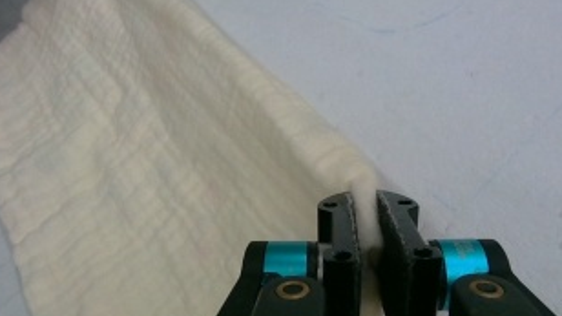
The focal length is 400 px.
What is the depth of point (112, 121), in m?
0.21
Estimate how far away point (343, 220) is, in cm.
9.2
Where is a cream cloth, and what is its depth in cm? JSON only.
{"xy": [165, 161], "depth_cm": 19.1}
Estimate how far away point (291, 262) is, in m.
0.08
